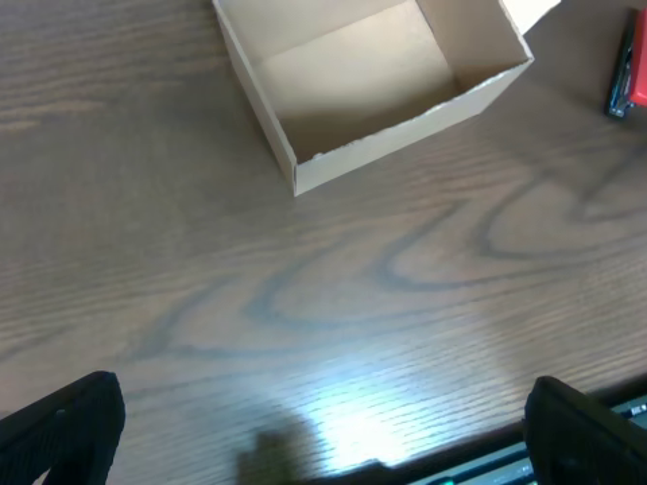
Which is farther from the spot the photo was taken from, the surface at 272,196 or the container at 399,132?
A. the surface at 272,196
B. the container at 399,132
A

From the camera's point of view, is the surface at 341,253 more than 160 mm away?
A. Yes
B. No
A

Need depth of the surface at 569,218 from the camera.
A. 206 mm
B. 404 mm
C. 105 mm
B

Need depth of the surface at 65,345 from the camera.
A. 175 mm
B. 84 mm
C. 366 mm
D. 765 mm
C

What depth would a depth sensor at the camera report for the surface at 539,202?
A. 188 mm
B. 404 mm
B

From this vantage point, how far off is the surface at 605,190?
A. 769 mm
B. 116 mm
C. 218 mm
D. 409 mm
D

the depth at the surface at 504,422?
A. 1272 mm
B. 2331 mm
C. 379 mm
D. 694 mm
C

